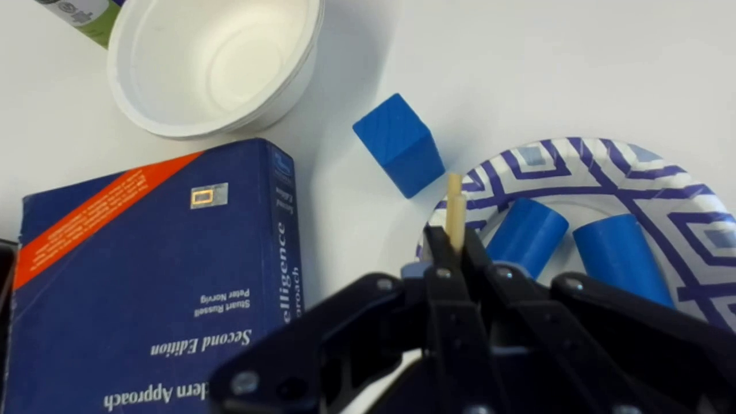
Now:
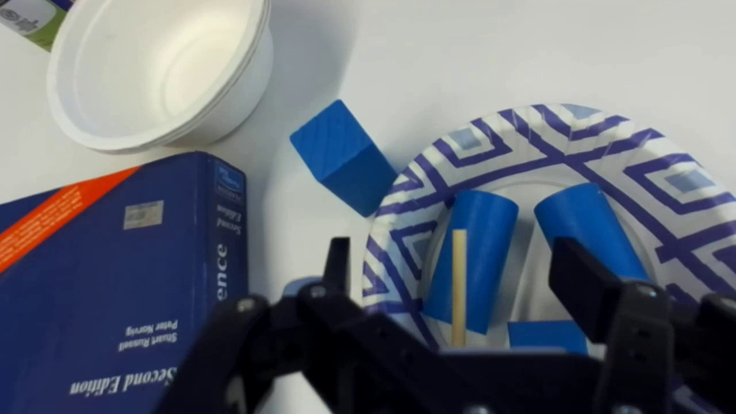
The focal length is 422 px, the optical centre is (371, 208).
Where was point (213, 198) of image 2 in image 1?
[272, 181]
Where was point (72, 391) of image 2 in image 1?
[153, 352]
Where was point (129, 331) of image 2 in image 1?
[203, 299]
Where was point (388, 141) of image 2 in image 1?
hidden
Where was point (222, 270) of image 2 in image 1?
[282, 245]
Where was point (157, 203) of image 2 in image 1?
[222, 185]
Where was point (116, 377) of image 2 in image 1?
[194, 339]
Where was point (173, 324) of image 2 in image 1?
[246, 292]
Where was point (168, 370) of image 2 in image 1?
[243, 332]
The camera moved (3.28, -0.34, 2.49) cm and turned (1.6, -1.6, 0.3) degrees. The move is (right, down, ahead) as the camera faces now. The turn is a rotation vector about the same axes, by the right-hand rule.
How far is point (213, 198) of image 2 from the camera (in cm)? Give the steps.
Same point in image 1: (272, 181)
Lens distortion: small
Corrected for the turn = (272, 181) rotated by (-1.6, 1.6, -0.3) degrees = (284, 193)
Shift in x = 284 - 213 = 71 px
Pixels from centre = 284 - 371 = -87 px
Depth = (focal length × move right - pixels from centre × move ahead) / shift = (422 × 3.28 - (-87) × 2.49) / 71 = (1384.16 - (-216.63)) / 71 = 1600.79 / 71 = 22.5 cm
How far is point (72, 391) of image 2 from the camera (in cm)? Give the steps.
Same point in image 1: (153, 352)
Lens distortion: small
Corrected for the turn = (153, 352) rotated by (-1.6, 1.6, -0.3) degrees = (166, 364)
Shift in x = 166 - 72 = 94 px
Pixels from centre = 166 - 371 = -205 px
Depth = (focal length × move right - pixels from centre × move ahead) / shift = (422 × 3.28 - (-205) × 2.49) / 94 = (1384.16 - (-510.45)) / 94 = 1894.61 / 94 = 20.2 cm
